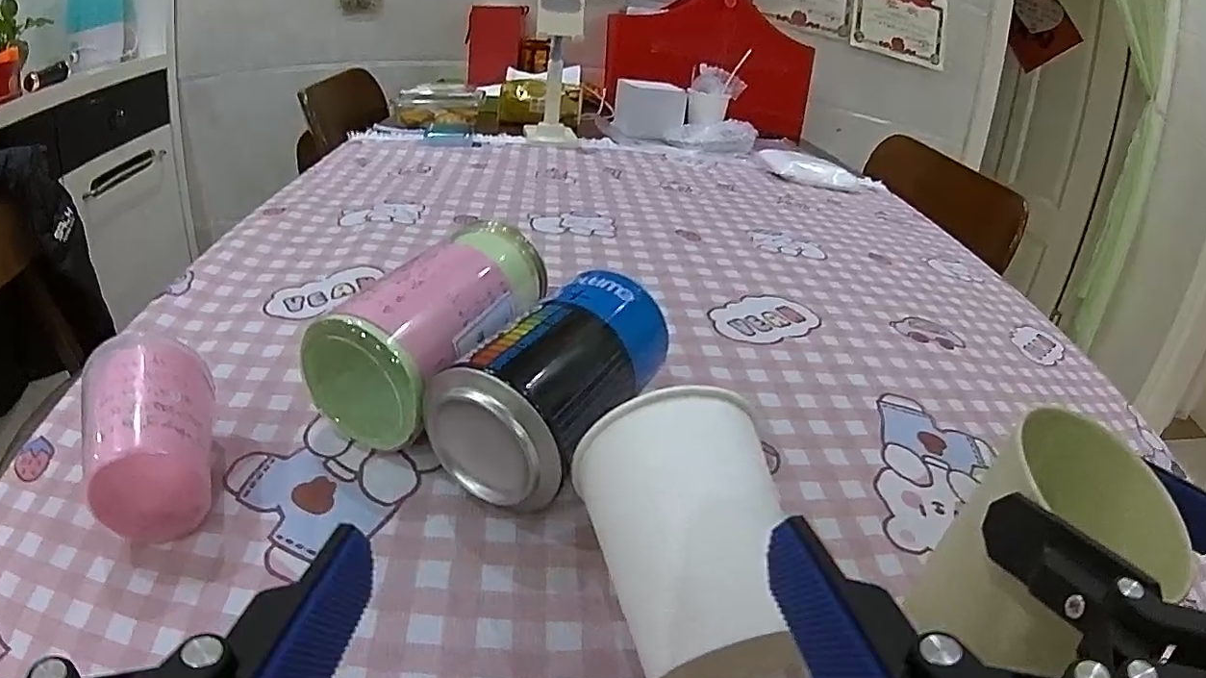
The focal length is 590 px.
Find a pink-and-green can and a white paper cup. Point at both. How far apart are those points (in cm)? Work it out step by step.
Pink-and-green can: pixel (419, 344), depth ≈ 23.7 cm
White paper cup: pixel (684, 537), depth ≈ 16.7 cm
Offset across the image ≈ 11.2 cm
Depth offset = 23.7 − 16.7 = 7.0 cm
Distance = √(offset across the image² + depth offset²) = √(11.2² + 7.0²) = 13.2 cm
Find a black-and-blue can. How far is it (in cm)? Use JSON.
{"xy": [554, 392], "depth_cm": 21.4}
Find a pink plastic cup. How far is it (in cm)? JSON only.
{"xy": [150, 440], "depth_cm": 18.2}
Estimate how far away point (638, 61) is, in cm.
103.2
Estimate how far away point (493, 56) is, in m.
1.04
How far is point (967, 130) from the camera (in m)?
1.26
